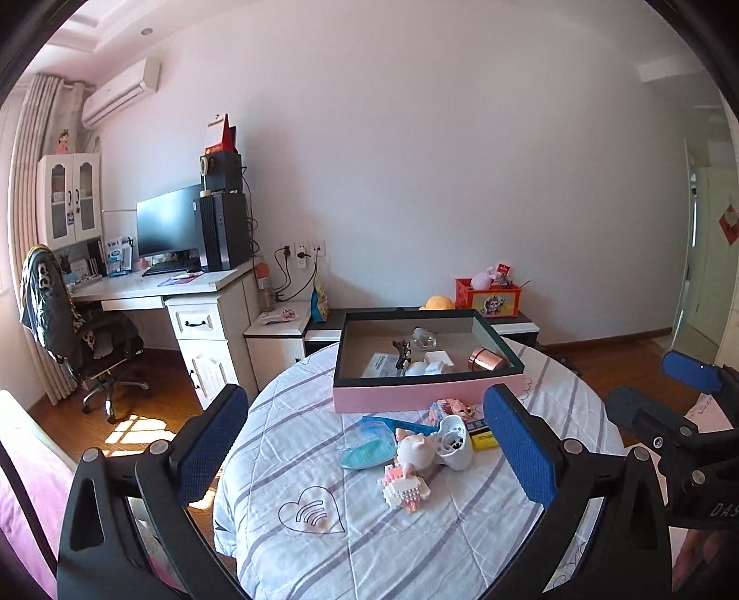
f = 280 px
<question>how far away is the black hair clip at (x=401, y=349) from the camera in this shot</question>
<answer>Close to 0.46 meters.</answer>
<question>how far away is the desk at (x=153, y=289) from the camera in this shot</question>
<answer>Close to 1.07 meters.</answer>
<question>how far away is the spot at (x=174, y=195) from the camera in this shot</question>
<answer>Close to 1.28 meters.</answer>
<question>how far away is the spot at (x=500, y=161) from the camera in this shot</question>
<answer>Close to 1.35 meters.</answer>
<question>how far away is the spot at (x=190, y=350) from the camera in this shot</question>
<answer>Close to 1.15 meters.</answer>
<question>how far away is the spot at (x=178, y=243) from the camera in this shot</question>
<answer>Close to 1.36 meters.</answer>
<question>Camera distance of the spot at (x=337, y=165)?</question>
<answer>Roughly 1.39 meters from the viewpoint.</answer>
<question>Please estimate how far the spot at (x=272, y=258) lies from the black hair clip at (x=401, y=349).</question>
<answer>Straight line: 1.27 meters.</answer>
